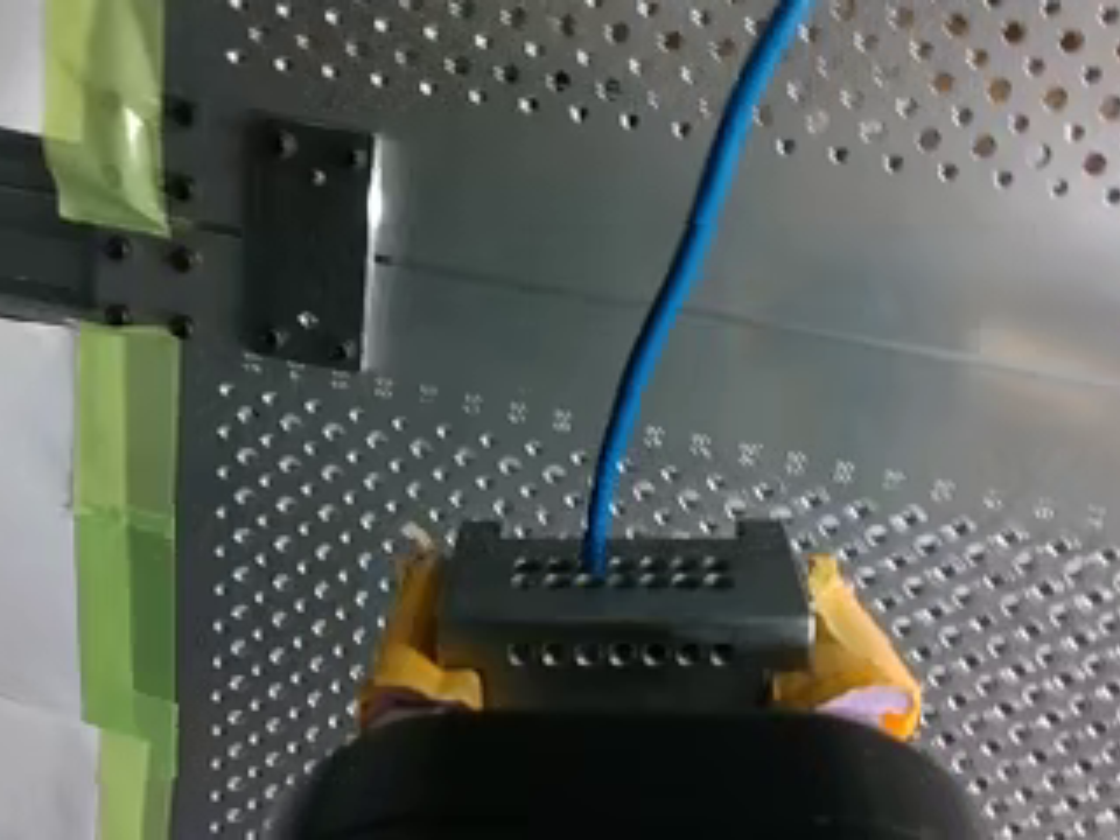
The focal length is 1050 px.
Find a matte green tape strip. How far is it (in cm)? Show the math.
Pixel: (117, 134)
Opposite edges: (47, 118), (159, 116)
Size in the image = sqrt((159 - 47)**2 + (118 - 116)**2) = 112 px
Actual size ~ 4.7 cm
Depth = focal length * actual size / size in the image = 1050 * 4.7 / 112 = 44.1 cm
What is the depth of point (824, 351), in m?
0.422
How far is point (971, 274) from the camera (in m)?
0.404
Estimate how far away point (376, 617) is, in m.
0.495
